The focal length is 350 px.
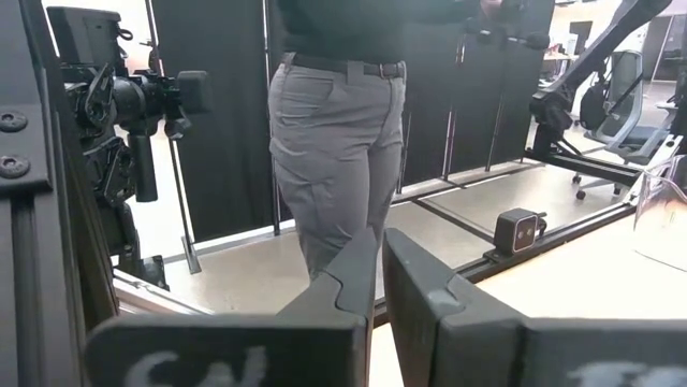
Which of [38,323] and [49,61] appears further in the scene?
[49,61]

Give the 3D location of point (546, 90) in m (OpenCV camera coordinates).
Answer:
(0.489, -0.245, 0.827)

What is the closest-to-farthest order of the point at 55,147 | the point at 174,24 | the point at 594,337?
1. the point at 594,337
2. the point at 55,147
3. the point at 174,24

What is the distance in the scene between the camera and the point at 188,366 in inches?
1.39

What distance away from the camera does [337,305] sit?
0.202 feet

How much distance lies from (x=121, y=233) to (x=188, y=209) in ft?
3.833

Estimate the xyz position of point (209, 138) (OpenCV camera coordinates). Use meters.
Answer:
(-0.561, -0.234, 1.475)

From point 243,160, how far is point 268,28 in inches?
22.25

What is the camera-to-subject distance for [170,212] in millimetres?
1597

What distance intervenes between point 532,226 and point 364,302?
467 mm

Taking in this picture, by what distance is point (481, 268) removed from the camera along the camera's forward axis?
41.9cm

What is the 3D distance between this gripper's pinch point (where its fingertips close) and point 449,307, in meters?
0.049

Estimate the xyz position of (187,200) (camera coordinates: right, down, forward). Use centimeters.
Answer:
(-68.0, 3.1, 152.7)

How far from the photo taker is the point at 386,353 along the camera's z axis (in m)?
0.295

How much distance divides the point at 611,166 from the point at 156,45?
4.851 ft

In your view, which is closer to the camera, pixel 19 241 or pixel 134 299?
pixel 19 241

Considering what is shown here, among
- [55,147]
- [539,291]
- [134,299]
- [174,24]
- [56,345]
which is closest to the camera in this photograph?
[56,345]

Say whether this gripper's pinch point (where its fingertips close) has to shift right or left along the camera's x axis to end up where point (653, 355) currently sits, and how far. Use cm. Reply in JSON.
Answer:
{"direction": "right", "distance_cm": 2.0}

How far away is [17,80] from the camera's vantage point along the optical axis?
13.2 centimetres

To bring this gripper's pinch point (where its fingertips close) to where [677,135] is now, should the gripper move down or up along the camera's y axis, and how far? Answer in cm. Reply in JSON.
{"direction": "up", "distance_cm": 12.4}

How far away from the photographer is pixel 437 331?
0.061m

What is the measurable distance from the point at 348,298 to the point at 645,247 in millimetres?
550

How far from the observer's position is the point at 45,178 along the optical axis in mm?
121

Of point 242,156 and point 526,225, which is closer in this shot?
point 526,225

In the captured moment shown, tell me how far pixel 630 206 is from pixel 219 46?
1.380 metres

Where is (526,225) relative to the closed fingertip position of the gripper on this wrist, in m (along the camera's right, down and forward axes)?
(0.229, 0.023, 0.343)

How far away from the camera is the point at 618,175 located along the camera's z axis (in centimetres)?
77.2
